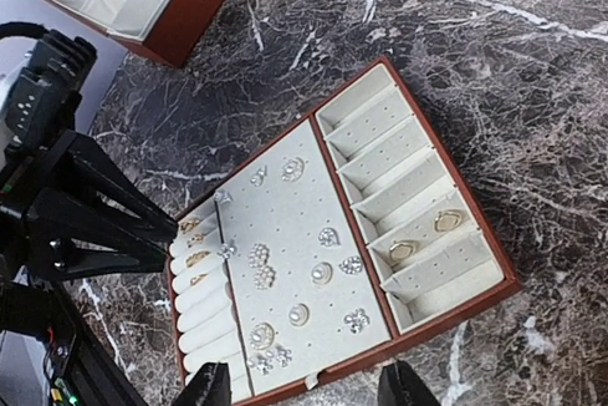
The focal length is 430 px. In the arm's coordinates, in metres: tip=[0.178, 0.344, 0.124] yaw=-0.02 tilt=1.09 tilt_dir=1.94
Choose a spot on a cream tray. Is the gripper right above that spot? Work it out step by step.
Cream tray: at (348, 245)
Spot straight below the gripper: (452, 376)
Error right in the image ≈ -0.040 m
Error up in the image ≈ 0.069 m
Image right, in the arm's axes = (cos(yaw), sin(yaw)) = (cos(-0.02), sin(-0.02)) = (1.000, -0.020)
Image up, in the arm's axes = (-sin(yaw), cos(yaw)) = (0.020, 1.000)
Move = error right × image right + error up × image up = -0.040 × (1.000, -0.020) + 0.069 × (0.020, 1.000) = (-0.039, 0.070) m
Target = tip + move = (0.178, 0.344) + (-0.039, 0.070) = (0.139, 0.414) m
Length of the move = √((-0.039)² + 0.070²) = 0.080 m
Lined up (within 0.02 m)? 0.080 ≥ 0.02, so no
